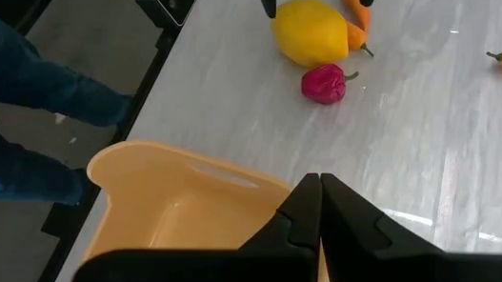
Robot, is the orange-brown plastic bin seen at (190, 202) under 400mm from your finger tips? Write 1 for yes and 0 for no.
1
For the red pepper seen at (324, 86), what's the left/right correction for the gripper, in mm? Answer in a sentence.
I need to move sideways to line up with the red pepper seen at (324, 86), and the move is 14mm to the right.
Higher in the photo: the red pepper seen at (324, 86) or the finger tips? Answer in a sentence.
The red pepper seen at (324, 86) is higher in the photo.
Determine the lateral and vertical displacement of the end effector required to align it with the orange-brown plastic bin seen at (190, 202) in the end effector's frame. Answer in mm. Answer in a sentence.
To line the gripper up with the orange-brown plastic bin seen at (190, 202) in its own frame, it should move 90mm to the left and 82mm down.
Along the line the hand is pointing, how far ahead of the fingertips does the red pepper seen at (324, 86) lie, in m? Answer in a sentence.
Depth-wise, along the approach, the red pepper seen at (324, 86) lies in front of the fingers by 0.140m.
